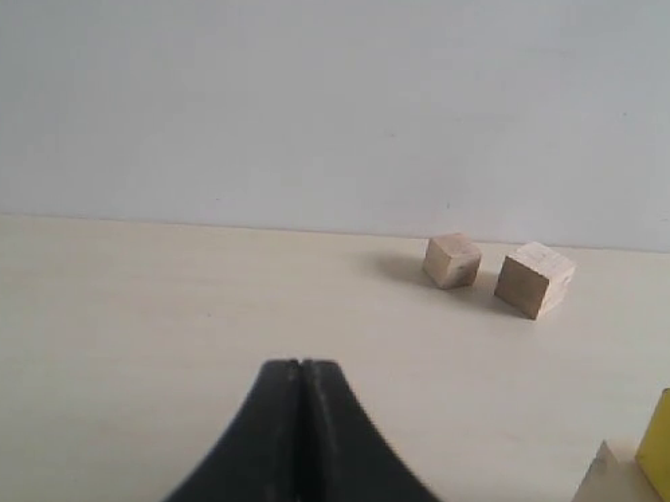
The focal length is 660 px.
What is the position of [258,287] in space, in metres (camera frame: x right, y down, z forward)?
(-0.075, 0.036, 0.643)

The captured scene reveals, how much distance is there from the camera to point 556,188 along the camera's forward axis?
73.7cm

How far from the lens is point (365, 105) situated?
658 mm

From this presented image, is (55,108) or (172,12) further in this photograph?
(55,108)

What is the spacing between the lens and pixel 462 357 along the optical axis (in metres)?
0.597

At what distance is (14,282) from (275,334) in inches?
9.77

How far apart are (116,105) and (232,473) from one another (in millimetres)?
612

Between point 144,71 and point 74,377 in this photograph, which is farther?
point 144,71

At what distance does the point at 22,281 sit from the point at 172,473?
0.860 feet

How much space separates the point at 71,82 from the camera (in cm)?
61.5

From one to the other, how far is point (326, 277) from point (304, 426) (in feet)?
1.886

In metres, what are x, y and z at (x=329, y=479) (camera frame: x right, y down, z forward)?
(-0.001, 0.027, 0.080)

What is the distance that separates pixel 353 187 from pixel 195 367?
272 mm

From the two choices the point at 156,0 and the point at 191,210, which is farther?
the point at 191,210

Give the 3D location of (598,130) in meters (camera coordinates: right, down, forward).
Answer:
(0.271, -0.124, 0.700)

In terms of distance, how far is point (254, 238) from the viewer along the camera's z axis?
71.3 cm

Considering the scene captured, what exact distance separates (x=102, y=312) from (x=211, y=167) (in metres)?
0.190

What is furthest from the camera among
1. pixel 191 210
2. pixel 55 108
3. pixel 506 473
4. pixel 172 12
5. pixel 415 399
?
pixel 191 210

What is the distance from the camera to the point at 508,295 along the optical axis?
2.209 feet

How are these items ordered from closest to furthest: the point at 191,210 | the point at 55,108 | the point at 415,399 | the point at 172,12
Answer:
the point at 415,399
the point at 172,12
the point at 55,108
the point at 191,210

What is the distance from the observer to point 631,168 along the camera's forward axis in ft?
2.397

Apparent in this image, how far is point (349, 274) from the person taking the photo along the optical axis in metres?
0.679

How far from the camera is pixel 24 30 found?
0.582 metres
